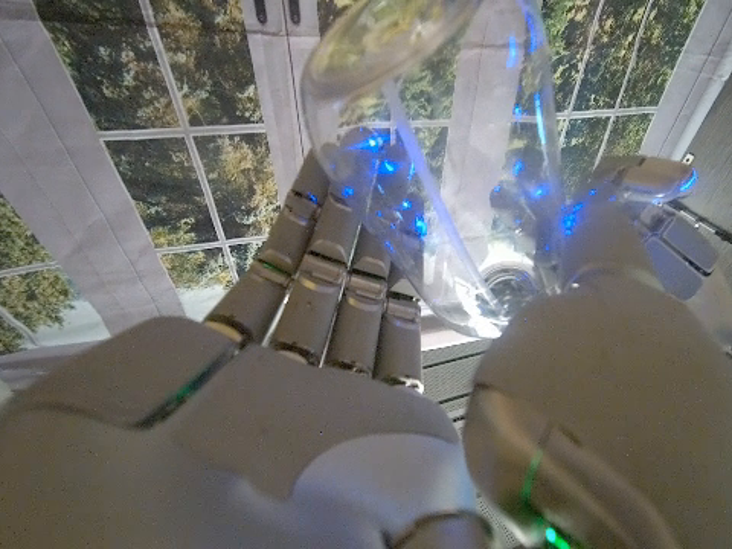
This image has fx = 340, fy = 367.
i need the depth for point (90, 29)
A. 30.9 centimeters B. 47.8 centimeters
B

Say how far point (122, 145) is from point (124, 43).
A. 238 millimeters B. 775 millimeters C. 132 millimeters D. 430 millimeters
C

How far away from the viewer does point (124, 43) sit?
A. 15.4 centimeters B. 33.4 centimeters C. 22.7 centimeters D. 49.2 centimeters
D

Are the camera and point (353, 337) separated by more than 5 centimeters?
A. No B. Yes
B

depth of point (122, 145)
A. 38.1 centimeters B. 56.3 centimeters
B

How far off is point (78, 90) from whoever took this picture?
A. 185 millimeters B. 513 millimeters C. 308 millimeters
B

